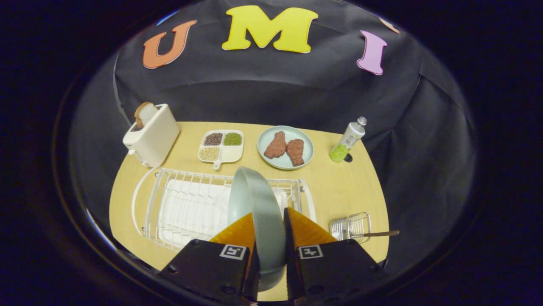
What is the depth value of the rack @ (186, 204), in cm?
roughly 32.6 cm

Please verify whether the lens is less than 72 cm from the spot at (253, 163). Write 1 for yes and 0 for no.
1

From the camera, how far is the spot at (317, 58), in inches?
roughly 15.8 in

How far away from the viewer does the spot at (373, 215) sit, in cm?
roughly 36.3 cm

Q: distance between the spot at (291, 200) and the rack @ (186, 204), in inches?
roughly 12.7 in

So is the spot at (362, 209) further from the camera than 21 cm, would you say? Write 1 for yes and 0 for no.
1

